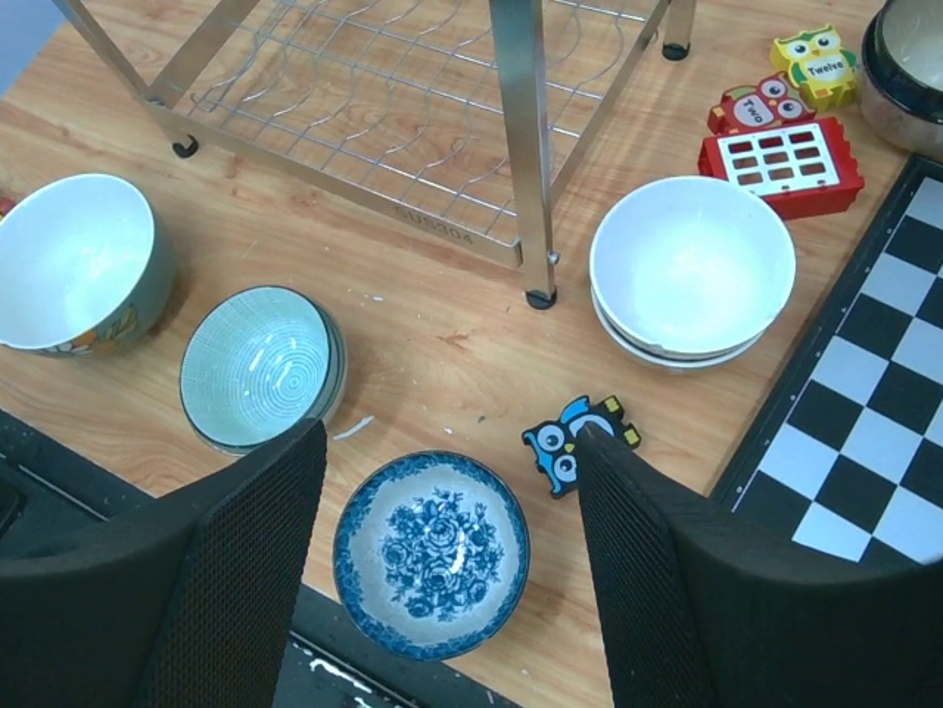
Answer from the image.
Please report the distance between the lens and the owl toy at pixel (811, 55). Its depth is about 50.4 cm.
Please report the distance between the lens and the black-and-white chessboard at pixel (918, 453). Its depth is about 38.1 cm.
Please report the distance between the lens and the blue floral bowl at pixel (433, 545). Its depth is about 42.0 cm.
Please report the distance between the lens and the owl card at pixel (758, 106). Its depth is about 49.4 cm.
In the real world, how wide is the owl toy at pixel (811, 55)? About 5.2 cm.
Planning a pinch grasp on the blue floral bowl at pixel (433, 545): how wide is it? I'd estimate 11.8 cm.
